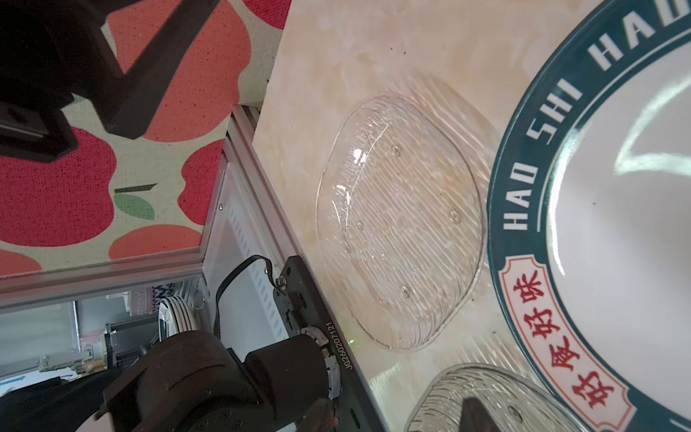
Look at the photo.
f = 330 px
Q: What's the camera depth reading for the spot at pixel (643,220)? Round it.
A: It's 11 cm away.
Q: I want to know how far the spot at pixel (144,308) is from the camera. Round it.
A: I'd estimate 72 cm.
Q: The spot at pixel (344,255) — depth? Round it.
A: The camera is 29 cm from the spot at pixel (344,255).
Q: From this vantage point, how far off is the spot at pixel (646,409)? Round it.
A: 11 cm from the camera.
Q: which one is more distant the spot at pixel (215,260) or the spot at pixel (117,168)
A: Looks like the spot at pixel (215,260).
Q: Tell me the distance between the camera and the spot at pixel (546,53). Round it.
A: 14 cm from the camera.
